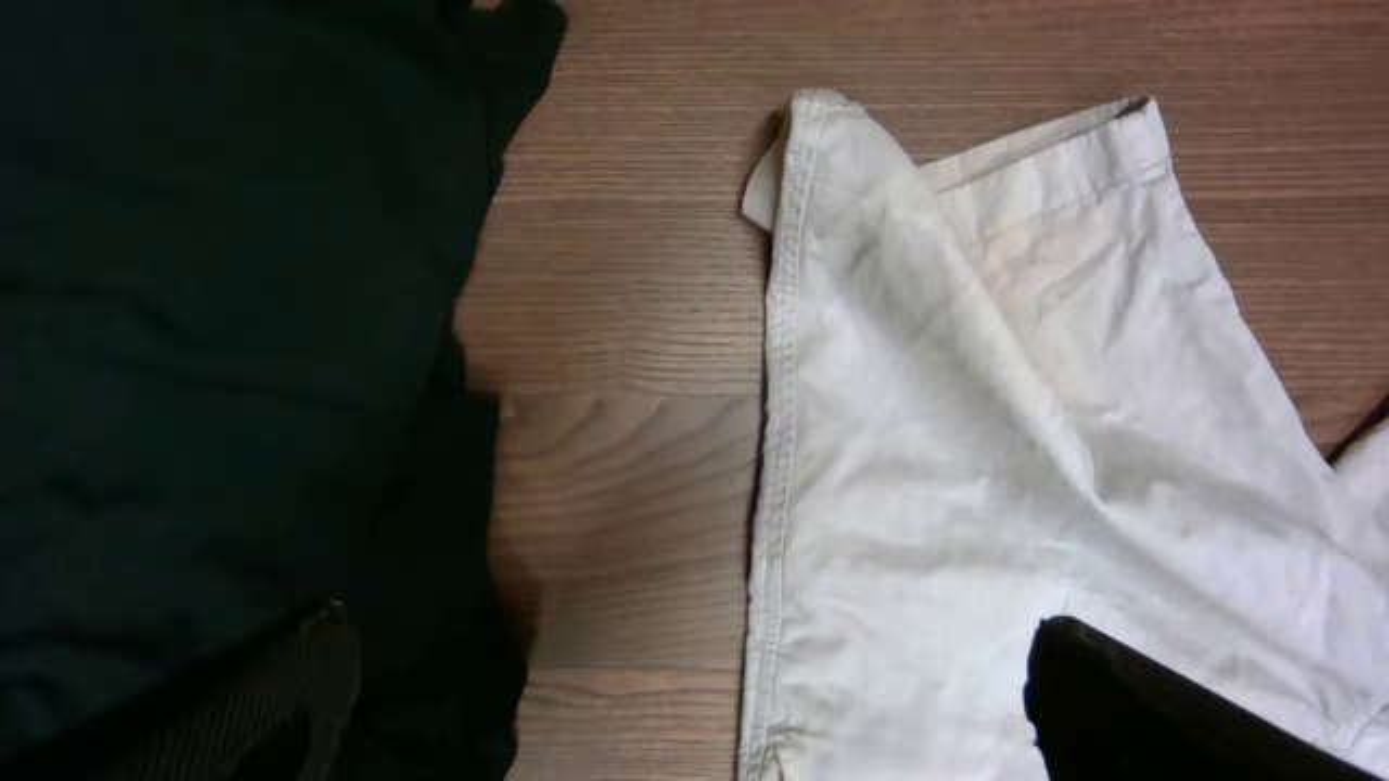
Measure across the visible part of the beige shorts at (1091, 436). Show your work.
Physical size ≈ 25.9 cm
Endpoints: (767, 436), (1305, 436)
Size in pixels = 1305 - 767 = 538 px
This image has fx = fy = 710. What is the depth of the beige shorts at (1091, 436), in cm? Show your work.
Distance from the camera = focal length · physical size / size in pixels = 710 · 25.9 / 538 = 34.2 cm
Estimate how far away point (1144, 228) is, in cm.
33.1
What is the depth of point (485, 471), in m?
0.306
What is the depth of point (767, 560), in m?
0.323
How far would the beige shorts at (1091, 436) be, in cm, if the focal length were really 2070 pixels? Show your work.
Distance from the camera = focal length · physical size / size in pixels = 2070 · 25.9 / 538 = 99.7 cm
